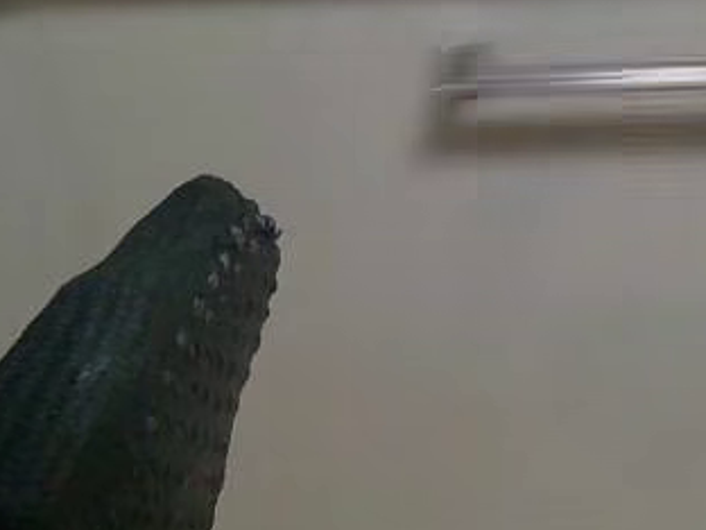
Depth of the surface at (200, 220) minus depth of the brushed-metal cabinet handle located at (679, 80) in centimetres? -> Approx. -28 cm.
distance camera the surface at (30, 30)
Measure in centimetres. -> Approx. 40 cm.
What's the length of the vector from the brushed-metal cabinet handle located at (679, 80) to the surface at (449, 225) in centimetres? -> Approx. 13 cm.
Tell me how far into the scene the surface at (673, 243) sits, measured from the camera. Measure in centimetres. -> Approx. 44 cm.
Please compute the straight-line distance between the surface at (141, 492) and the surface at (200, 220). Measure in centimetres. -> Approx. 3 cm.
